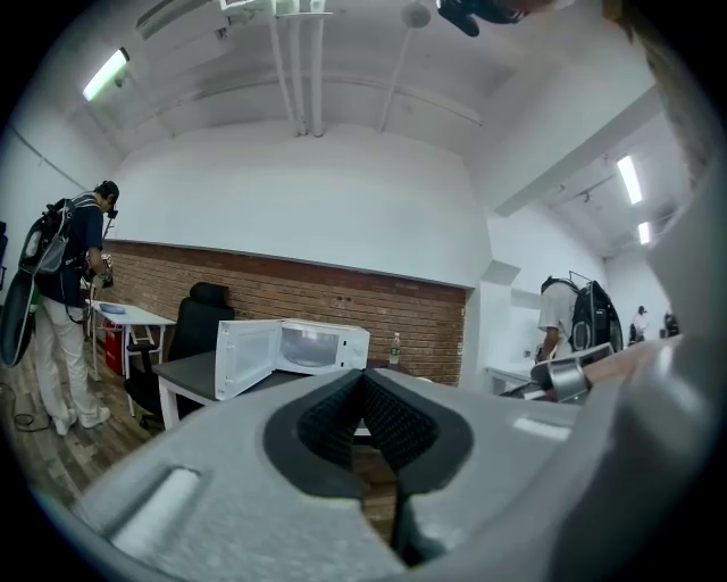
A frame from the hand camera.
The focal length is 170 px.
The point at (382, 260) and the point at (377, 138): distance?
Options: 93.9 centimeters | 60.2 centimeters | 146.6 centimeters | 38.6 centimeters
146.6 centimeters
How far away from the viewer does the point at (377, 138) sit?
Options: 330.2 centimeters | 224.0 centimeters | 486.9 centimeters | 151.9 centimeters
151.9 centimeters
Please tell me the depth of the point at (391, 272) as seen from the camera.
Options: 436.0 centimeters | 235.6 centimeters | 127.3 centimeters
127.3 centimeters
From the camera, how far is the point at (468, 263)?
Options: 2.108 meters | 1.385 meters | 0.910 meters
1.385 meters
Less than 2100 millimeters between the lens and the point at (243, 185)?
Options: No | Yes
Yes
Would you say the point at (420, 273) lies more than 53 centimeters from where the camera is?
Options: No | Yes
Yes
